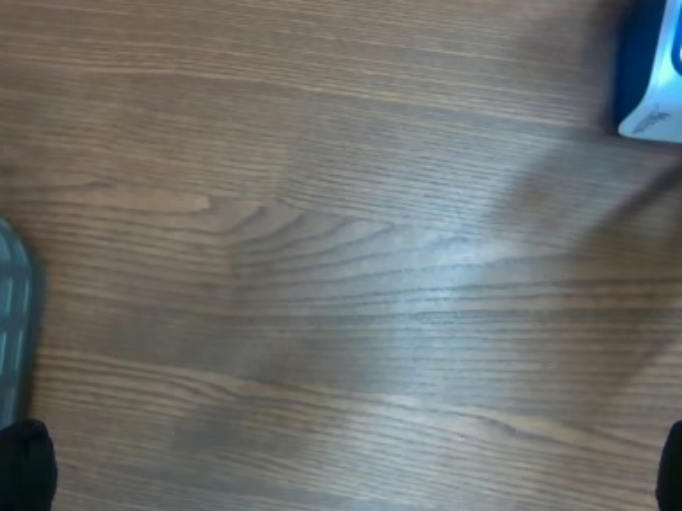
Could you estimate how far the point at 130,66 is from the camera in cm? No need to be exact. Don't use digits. Forty-three centimetres.
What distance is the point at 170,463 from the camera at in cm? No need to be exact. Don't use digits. Forty centimetres.
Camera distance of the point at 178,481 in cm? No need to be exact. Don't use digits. Forty centimetres.
